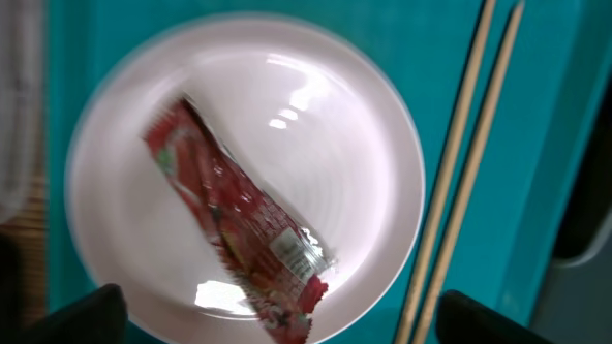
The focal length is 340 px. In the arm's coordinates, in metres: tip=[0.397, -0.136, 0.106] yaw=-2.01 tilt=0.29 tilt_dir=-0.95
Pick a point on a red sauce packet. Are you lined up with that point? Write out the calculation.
Red sauce packet: pixel (268, 249)
Going straight down, the gripper lands at: (255, 211)
Offset right in the image ≈ 0.007 m
Offset up in the image ≈ -0.021 m
Image right, in the arm's axes = (cos(yaw), sin(yaw)) = (cos(-2.01), sin(-2.01)) = (-0.425, -0.905)
Image up, in the arm's axes = (-sin(yaw), cos(yaw)) = (0.905, -0.425)
Move = offset right × image right + offset up × image up = 0.007 × (-0.425, -0.905) + (-0.021) × (0.905, -0.425) = (-0.022, 0.003) m
Target = tip + move = (0.397, -0.136) + (-0.022, 0.003) = (0.375, -0.133) m
Length of the move = √((-0.022)² + 0.003²) = 0.022 m
Lined up (within 0.02 m)? 0.022 ≥ 0.02, so no
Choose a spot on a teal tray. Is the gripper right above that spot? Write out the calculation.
Teal tray: pixel (412, 33)
Going straight down, the gripper lands at: (255, 211)
Offset right in the image ≈ 0.092 m
Offset up in the image ≈ 0.101 m
Image right, in the arm's axes = (cos(yaw), sin(yaw)) = (cos(-2.01), sin(-2.01)) = (-0.425, -0.905)
Image up, in the arm's axes = (-sin(yaw), cos(yaw)) = (0.905, -0.425)
Move = offset right × image right + offset up × image up = 0.092 × (-0.425, -0.905) + 0.101 × (0.905, -0.425) = (0.052, -0.126) m
Target = tip + move = (0.397, -0.136) + (0.052, -0.126) = (0.449, -0.262) m
Length of the move = √(0.052² + (-0.126)²) = 0.136 m
Lined up (within 0.02 m)? 0.136 ≥ 0.02, so no
